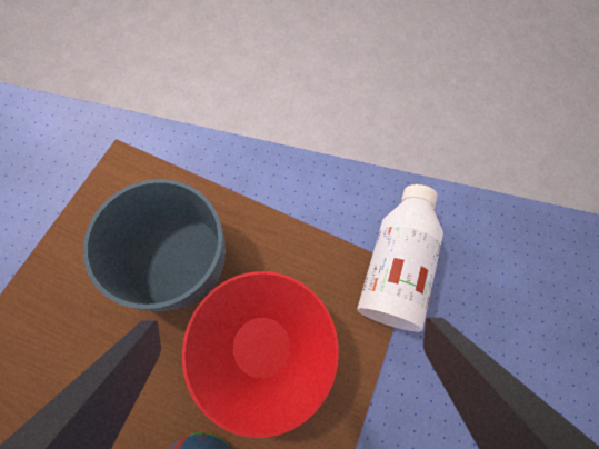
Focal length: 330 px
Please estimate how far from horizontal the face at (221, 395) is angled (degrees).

About 58°

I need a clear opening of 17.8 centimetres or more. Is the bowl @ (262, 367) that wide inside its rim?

No

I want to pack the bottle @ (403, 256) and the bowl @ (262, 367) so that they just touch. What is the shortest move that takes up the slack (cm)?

About 3.6 centimetres

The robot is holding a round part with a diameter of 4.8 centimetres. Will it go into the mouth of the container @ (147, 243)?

Yes

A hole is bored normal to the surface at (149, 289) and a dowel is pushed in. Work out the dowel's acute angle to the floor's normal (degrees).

About 0°

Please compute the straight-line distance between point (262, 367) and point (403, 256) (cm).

About 14.8 centimetres

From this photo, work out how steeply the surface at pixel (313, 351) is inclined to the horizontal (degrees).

About 57°

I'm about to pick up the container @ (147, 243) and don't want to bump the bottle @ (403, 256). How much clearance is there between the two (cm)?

About 11.9 centimetres

